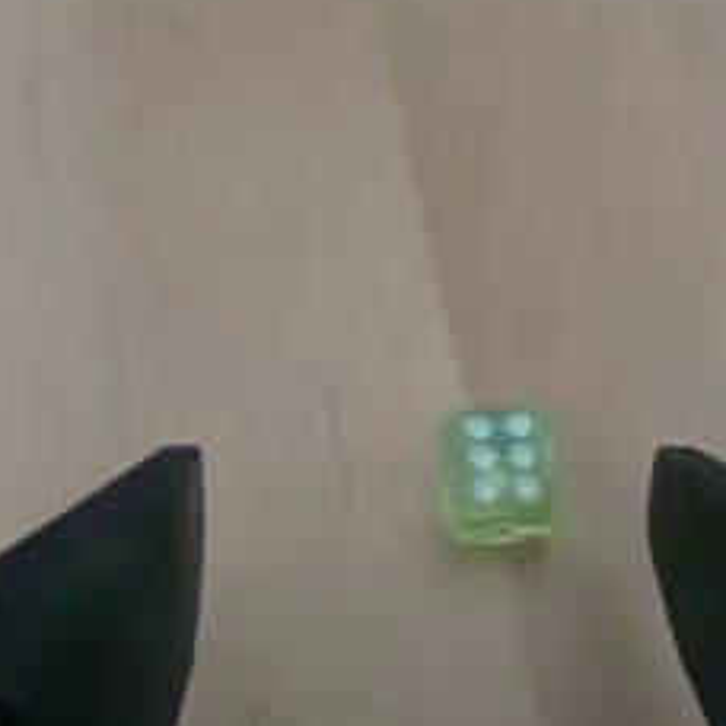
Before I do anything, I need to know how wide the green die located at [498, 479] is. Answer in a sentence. In reality, the green die located at [498, 479] is 1.4 cm wide.
